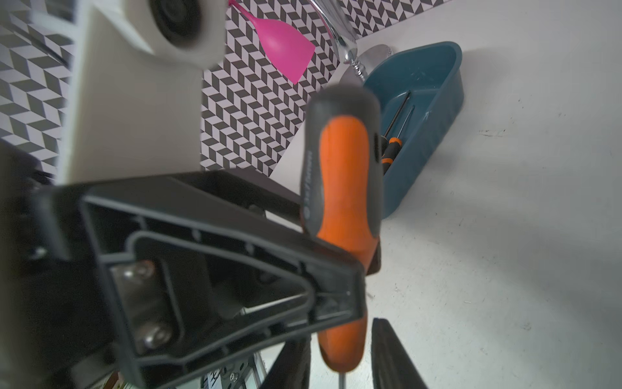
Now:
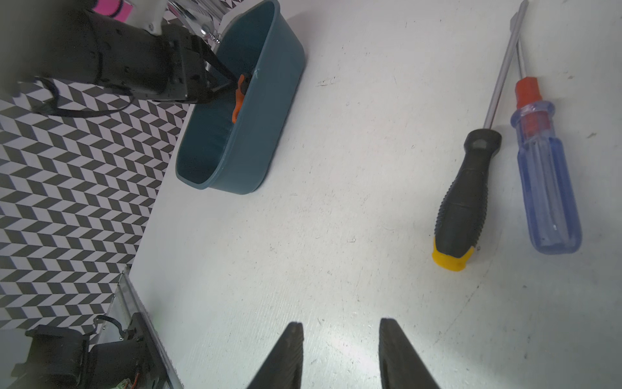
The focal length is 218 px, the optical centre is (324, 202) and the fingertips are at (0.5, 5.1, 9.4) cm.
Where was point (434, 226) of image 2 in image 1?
out of view
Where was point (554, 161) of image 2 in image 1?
out of view
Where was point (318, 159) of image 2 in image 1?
[476, 215]
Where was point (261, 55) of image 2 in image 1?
[435, 99]
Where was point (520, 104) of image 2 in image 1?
out of view
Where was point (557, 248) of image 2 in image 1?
out of view
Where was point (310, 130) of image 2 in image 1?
[465, 179]
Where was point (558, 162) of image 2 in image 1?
out of view
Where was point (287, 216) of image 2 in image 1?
[422, 261]
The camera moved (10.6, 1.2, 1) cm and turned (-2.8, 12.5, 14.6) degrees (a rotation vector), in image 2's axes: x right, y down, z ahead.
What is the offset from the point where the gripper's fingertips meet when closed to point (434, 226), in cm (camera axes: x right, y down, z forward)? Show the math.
In image 1: out of view, so can't triangulate
Depth by eye ≈ 15.7 cm
Right of the camera = (x − centre x) × depth ÷ focal length = (434 − 324) × 15.7 ÷ 218 = 7.9 cm
Down from the camera = (y − centre y) × depth ÷ focal length = (226 − 202) × 15.7 ÷ 218 = 1.7 cm
Offset = (right, down, depth) − fingertips = (7.9, 1.7, 15.7) − (0.5, 5.1, 9.4) = (7.4, -3.4, 6.3) cm
Would the fingertips close on that exact spot? no
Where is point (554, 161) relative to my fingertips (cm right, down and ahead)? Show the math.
In image 1: out of view, so can't triangulate
Depth by eye ≈ 11.6 cm
Right of the camera = (x − centre x) × depth ÷ focal length = (554 − 324) × 11.6 ÷ 218 = 12.2 cm
Down from the camera = (y − centre y) × depth ÷ focal length = (161 − 202) × 11.6 ÷ 218 = -2.2 cm
Offset = (right, down, depth) − fingertips = (12.2, -2.2, 11.6) − (0.5, 5.1, 9.4) = (11.7, -7.3, 2.2) cm
Would the fingertips close on that exact spot? no
